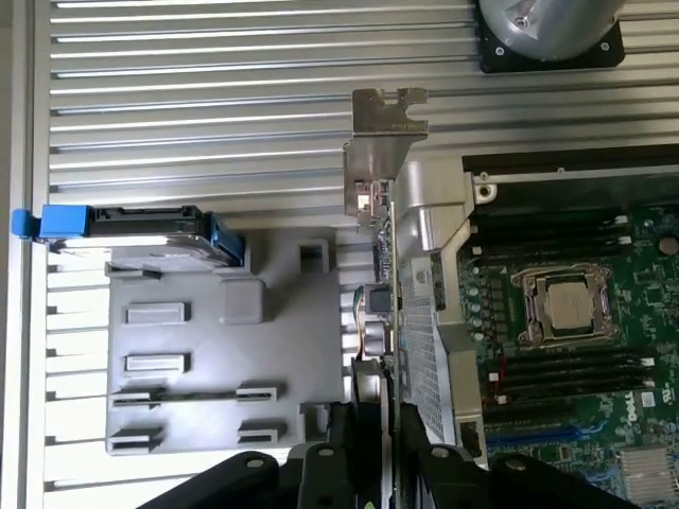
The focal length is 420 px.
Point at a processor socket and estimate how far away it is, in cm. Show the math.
Pixel: (567, 297)
Edges: (525, 309), (607, 300)
Size in pixels = √((607 - 525)² + (309 - 300)²) = 82 px
Physical size ≈ 8.3 cm
Distance from the camera = focal length · physical size / size in pixels = 420 · 8.3 / 82 = 42.5 cm
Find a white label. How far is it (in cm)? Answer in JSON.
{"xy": [647, 397], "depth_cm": 39.3}
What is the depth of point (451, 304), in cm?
26.1
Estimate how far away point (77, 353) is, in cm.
39.9
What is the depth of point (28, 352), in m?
0.398
